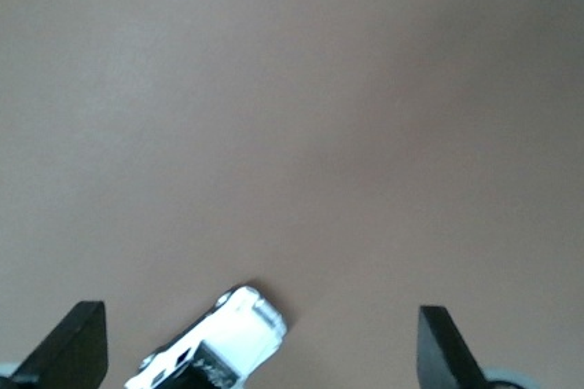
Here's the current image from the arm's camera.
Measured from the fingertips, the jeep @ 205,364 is 9.0 inches away.
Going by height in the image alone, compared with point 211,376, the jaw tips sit higher.
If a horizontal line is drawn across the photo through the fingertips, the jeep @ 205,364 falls below it.
